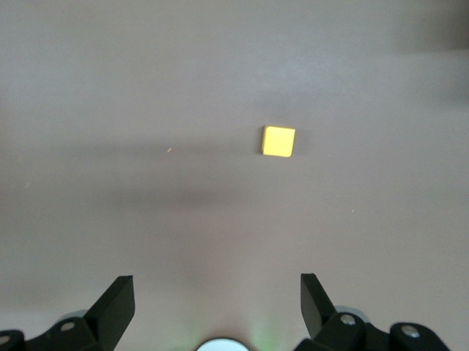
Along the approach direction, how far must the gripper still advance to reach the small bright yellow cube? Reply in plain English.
Approx. 35.4 cm.

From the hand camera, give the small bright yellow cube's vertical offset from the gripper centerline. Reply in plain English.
8.7 cm up in the wrist view.

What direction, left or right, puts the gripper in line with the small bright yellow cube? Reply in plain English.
Easy: right.

